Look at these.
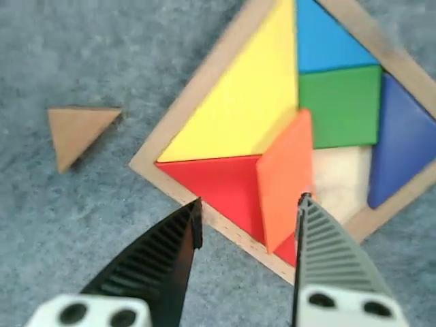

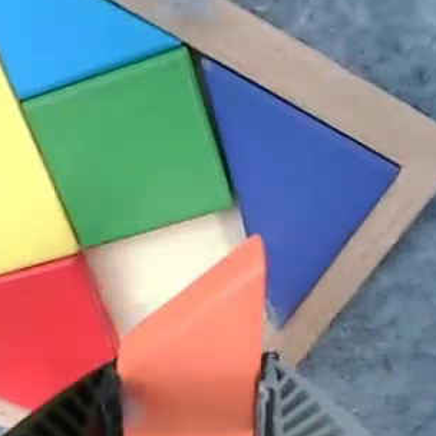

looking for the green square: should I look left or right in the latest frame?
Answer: left
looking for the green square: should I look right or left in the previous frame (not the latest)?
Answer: right
